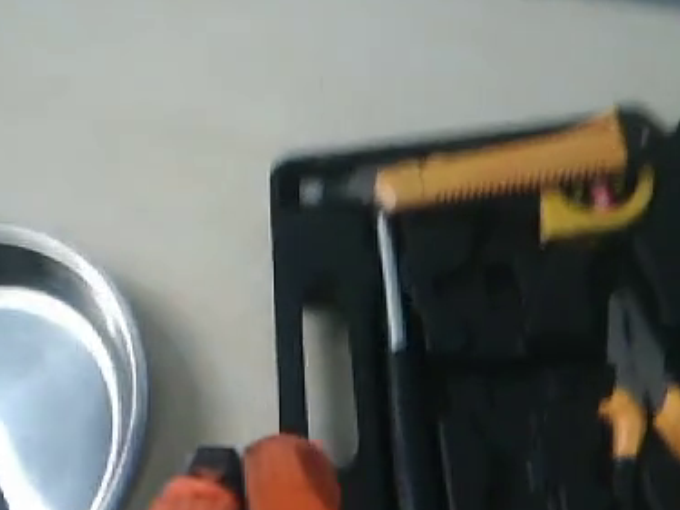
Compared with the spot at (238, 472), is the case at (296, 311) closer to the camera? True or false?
false
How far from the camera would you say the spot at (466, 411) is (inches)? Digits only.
16.0
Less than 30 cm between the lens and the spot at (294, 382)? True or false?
false
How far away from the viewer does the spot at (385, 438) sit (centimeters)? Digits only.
40.6
